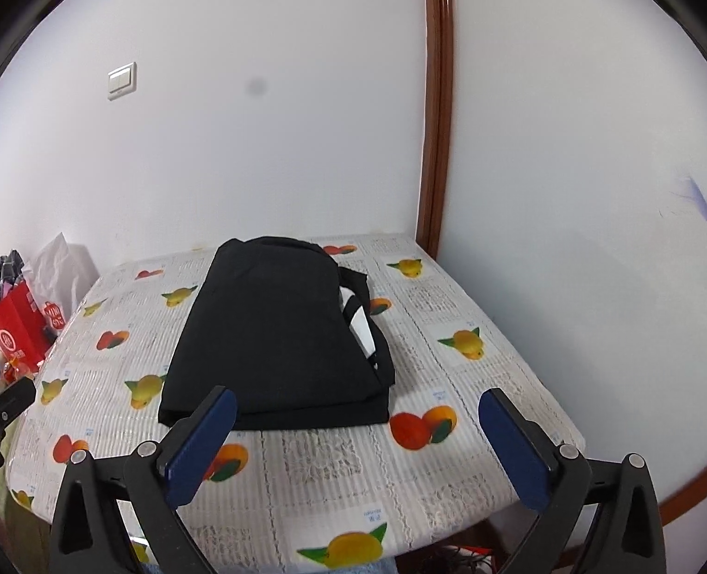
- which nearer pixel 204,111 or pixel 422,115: Pixel 204,111.
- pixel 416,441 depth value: 27.0 centimeters.
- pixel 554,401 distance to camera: 30.5 centimeters.
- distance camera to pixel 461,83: 51.7 centimeters.
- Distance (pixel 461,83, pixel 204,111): 60.9 centimeters.
